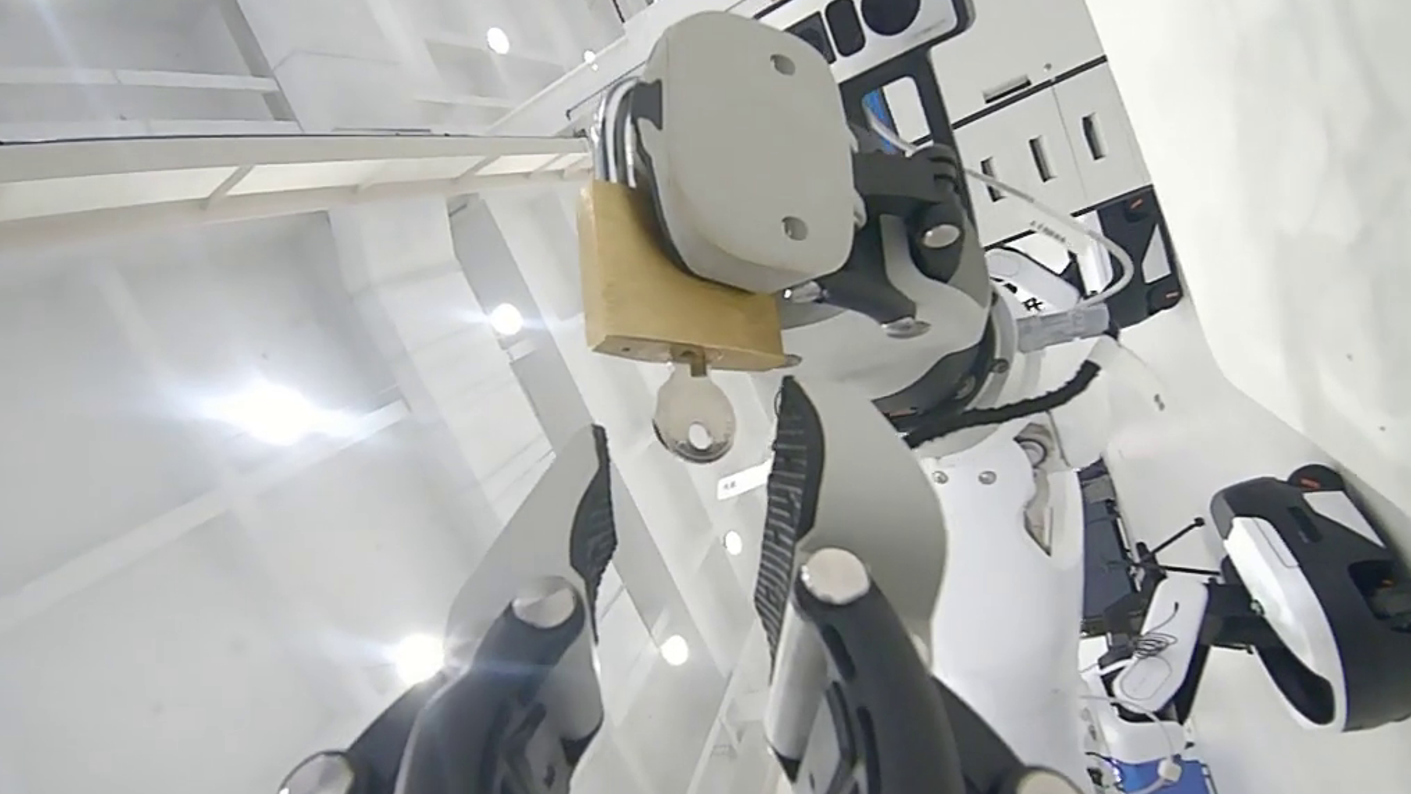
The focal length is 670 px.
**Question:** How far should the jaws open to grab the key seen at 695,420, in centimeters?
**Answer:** 1.7 cm

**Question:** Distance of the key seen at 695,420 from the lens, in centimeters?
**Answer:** 13.1 cm

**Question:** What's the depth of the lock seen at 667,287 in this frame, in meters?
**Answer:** 0.126 m

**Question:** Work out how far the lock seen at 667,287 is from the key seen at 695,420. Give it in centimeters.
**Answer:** 2.6 cm

